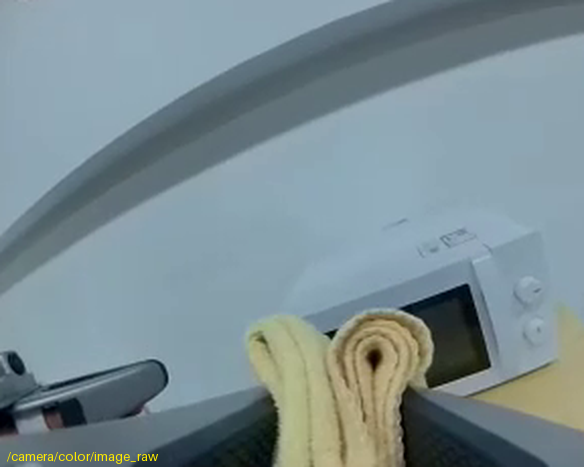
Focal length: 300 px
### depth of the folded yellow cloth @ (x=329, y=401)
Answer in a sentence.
It's roughly 8.3 centimetres from the lens.

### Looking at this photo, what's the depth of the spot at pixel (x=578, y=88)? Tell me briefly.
Roughly 60.1 centimetres.

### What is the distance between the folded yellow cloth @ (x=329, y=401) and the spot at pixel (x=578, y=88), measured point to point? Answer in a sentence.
It comes to 106.7 centimetres.

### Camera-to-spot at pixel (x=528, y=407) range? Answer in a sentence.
I'd estimate 33.5 centimetres.

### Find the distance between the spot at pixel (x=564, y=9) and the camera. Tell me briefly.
About 56.7 centimetres from the camera.

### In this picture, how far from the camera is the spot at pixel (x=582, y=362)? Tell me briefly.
About 33.6 centimetres.

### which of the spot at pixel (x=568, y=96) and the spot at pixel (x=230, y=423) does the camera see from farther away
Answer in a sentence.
The spot at pixel (x=568, y=96) lies farther out.

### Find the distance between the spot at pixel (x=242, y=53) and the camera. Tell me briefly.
Estimated at 66.4 centimetres.

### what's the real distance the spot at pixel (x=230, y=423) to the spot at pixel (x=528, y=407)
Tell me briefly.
Best guess: 49.8 centimetres.

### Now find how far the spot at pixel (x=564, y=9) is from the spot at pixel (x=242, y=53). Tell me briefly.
approx 94.3 centimetres

